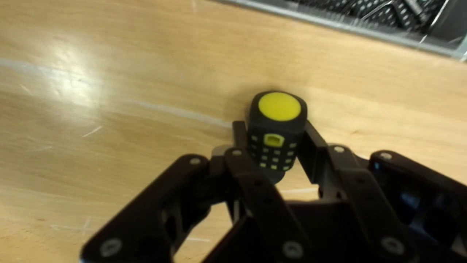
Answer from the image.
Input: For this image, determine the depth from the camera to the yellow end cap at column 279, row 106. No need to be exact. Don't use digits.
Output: Fifteen centimetres
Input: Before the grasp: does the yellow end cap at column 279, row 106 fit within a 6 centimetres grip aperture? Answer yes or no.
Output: Yes
